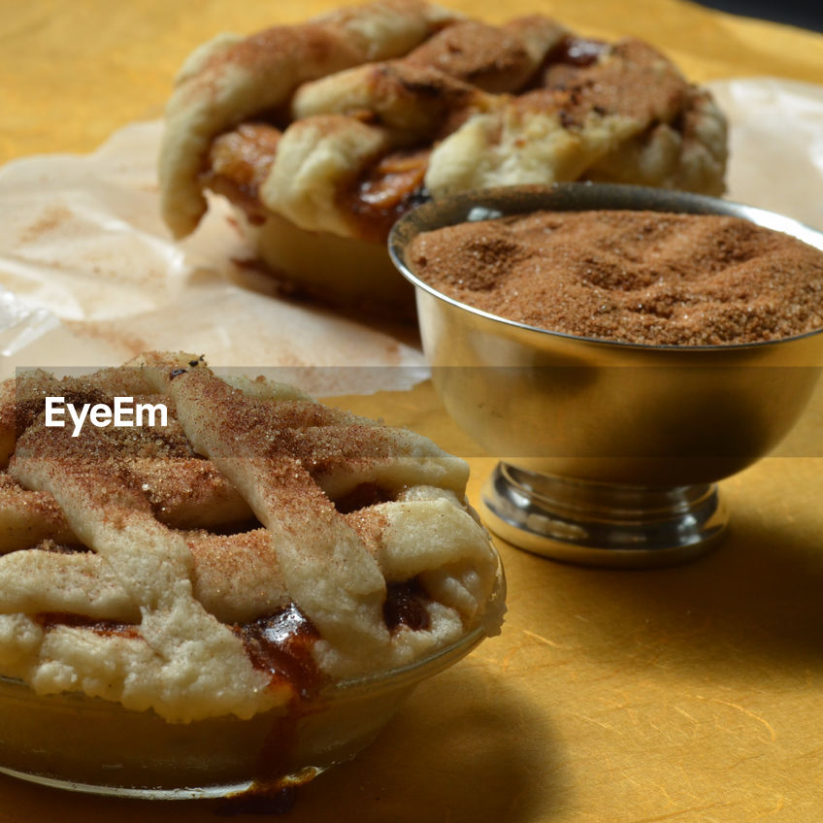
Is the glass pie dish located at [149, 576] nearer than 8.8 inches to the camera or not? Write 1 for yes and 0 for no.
0
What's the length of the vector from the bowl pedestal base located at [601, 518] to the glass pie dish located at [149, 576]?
Around 5.8 inches.
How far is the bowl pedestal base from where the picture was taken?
Around 17.2 inches.
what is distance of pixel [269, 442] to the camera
Around 14.0 inches.
